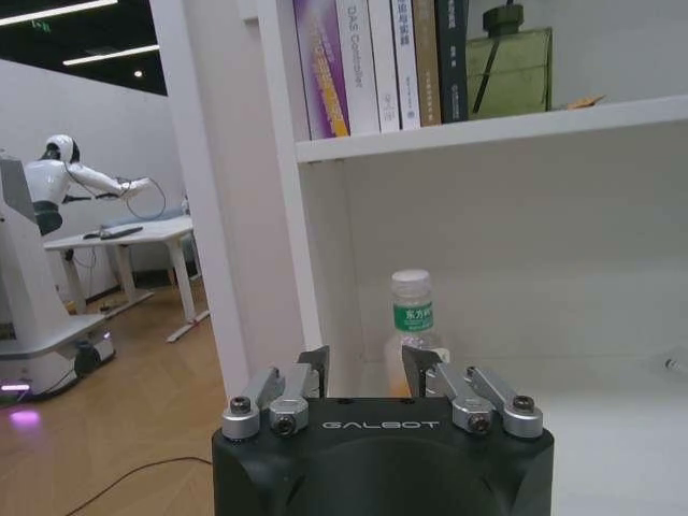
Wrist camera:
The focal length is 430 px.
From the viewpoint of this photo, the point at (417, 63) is 40.4 cm away.
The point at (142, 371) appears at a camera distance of 250.8 cm.
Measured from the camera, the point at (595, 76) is 54.2 cm away.
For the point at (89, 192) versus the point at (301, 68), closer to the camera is the point at (301, 68).
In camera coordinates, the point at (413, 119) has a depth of 41.8 cm.
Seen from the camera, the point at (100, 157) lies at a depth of 413.1 cm.
